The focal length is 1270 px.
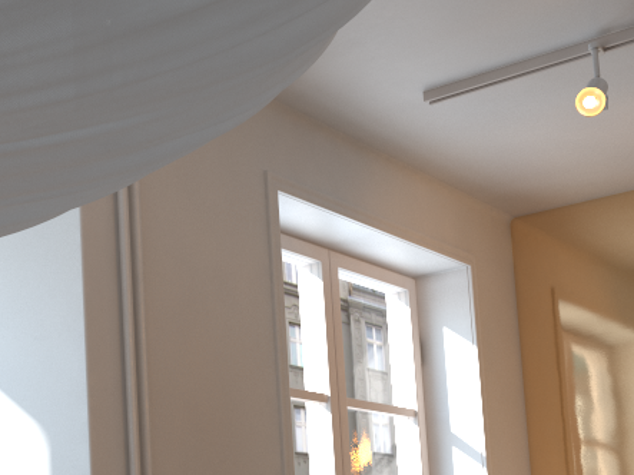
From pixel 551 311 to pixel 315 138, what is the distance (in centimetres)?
168

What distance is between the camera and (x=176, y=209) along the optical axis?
12.1 feet

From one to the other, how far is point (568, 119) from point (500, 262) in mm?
1115

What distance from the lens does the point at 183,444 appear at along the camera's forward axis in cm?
350

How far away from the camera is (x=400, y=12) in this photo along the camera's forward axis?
372cm

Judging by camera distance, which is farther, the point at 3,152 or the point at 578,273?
the point at 578,273

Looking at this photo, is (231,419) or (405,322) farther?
(405,322)

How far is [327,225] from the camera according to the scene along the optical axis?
182 inches

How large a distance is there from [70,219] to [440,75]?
4.58 feet

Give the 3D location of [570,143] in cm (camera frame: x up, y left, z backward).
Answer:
(33, -93, -493)

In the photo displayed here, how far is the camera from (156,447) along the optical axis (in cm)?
340

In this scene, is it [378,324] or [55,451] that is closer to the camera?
[55,451]

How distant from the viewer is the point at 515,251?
228 inches

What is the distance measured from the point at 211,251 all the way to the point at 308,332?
23.8m

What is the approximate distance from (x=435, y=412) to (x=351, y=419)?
48.3 metres

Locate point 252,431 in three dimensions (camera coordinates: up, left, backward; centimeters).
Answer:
(-58, 19, -380)

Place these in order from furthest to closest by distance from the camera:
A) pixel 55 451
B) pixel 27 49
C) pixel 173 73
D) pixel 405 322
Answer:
pixel 405 322, pixel 55 451, pixel 173 73, pixel 27 49

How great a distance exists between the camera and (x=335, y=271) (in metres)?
4.90

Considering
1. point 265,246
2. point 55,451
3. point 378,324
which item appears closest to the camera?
point 55,451

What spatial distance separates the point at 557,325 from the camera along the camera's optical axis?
221 inches

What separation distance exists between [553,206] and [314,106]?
5.70ft

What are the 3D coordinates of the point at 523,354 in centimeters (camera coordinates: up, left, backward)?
(-52, -90, -567)

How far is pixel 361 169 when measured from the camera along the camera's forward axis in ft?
15.5
